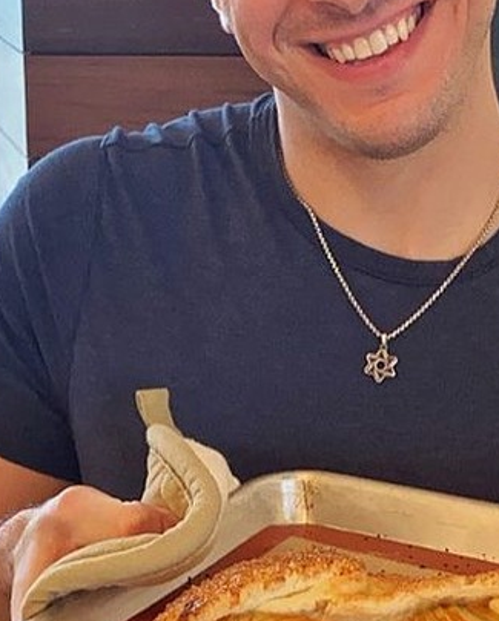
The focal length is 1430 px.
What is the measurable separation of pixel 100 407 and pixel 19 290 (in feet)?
0.51

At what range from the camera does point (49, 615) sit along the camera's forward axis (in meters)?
0.99

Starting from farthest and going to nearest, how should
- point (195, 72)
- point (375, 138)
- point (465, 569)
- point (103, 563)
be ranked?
1. point (195, 72)
2. point (375, 138)
3. point (465, 569)
4. point (103, 563)

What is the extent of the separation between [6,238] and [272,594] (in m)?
0.61

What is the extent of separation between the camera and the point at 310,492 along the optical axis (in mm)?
1244

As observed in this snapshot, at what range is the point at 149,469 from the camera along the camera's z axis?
3.69 feet

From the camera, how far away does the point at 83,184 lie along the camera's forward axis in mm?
1523

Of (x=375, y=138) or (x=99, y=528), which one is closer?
(x=99, y=528)

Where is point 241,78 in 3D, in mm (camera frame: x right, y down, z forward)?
(-15, -490, 3069)

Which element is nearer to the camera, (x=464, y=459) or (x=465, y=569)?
(x=465, y=569)

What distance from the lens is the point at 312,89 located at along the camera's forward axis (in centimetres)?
136

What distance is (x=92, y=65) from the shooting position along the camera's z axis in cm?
293

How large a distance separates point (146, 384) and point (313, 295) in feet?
0.61

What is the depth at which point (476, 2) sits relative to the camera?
4.41 feet

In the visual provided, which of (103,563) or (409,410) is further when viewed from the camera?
(409,410)

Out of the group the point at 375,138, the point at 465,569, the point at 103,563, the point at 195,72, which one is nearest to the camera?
the point at 103,563

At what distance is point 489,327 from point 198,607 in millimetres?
502

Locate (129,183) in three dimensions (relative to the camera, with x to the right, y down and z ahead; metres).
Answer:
(-0.12, -0.13, 1.52)

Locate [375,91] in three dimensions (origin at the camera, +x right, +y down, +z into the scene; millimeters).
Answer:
(118, -204, 1341)

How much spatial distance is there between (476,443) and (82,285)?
429 mm

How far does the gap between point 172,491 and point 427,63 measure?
1.65 feet

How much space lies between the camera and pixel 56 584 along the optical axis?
3.13 feet

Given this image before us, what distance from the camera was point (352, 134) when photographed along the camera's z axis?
1350 mm
